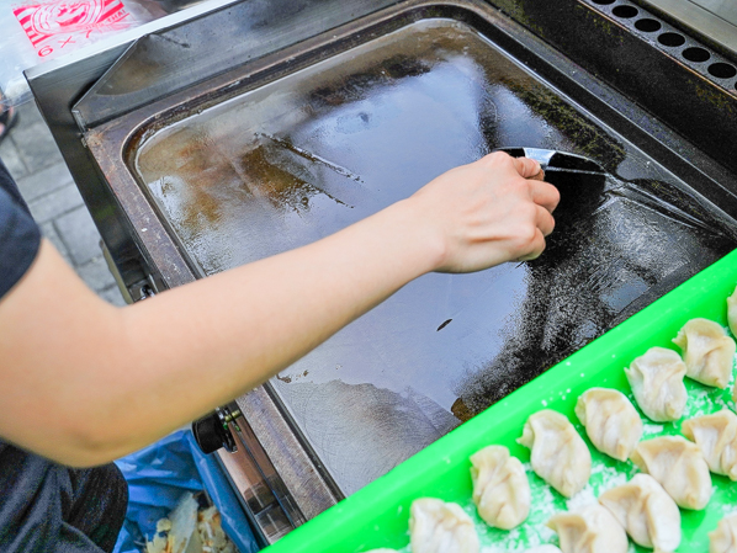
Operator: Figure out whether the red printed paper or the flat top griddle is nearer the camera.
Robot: flat top griddle
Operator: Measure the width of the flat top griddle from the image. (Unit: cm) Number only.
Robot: 41.9
